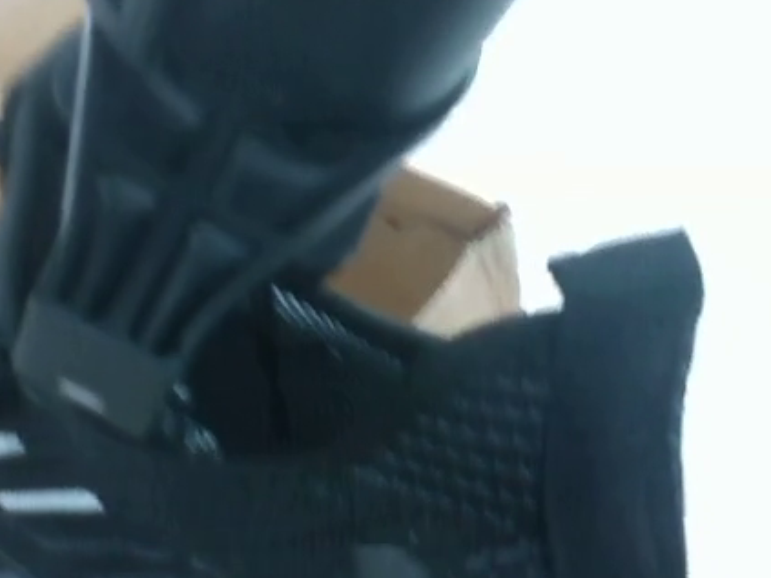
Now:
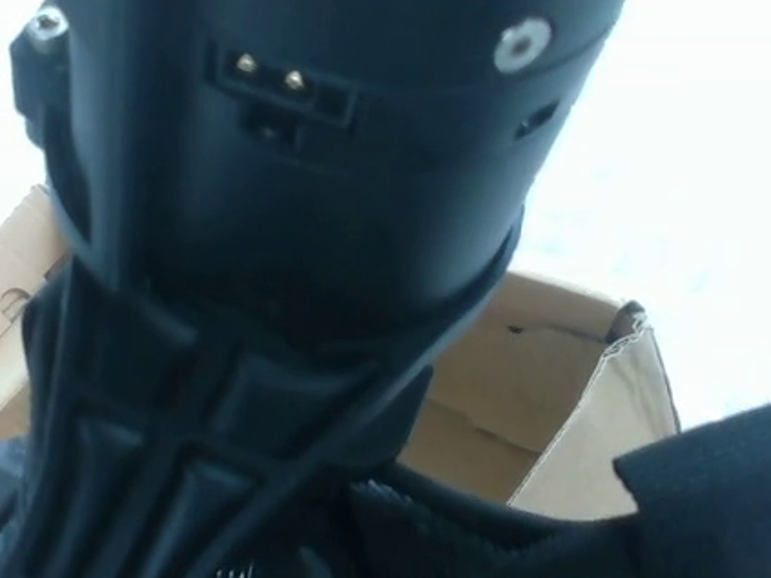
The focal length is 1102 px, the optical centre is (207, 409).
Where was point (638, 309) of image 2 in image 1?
[506, 209]
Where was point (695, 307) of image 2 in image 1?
[546, 233]
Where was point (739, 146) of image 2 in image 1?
[604, 94]
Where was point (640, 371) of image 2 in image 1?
[500, 266]
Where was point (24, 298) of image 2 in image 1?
out of view
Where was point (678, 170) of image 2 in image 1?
[549, 108]
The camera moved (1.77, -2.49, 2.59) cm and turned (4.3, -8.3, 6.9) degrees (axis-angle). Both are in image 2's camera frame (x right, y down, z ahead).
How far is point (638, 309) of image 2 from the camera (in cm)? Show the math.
In image 1: (506, 209)
Lens distortion: small
Corrected for the turn = (506, 209) rotated by (-4.3, 8.3, -6.9) degrees = (658, 240)
Parallax in y = 240 - 309 = -69 px
Pixels from centre = 240 - 409 = -169 px
Depth = (focal length × move down - pixels from centre × move ahead) / parallax = (1102 × (-2.49) - (-169) × 2.59) / (-69) = (-2743.98 - (-437.71)) / (-69) = -2306.27 / (-69) = 33.4 cm
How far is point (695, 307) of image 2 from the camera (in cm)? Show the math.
In image 1: (546, 233)
Lens distortion: small
Corrected for the turn = (546, 233) rotated by (-4.3, 8.3, -6.9) degrees = (705, 258)
Parallax in y = 258 - 307 = -49 px
Pixels from centre = 258 - 409 = -151 px
Depth = (focal length × move down - pixels from centre × move ahead) / parallax = (1102 × (-2.49) - (-151) × 2.59) / (-49) = (-2743.98 - (-391.09)) / (-49) = -2352.89 / (-49) = 48.0 cm
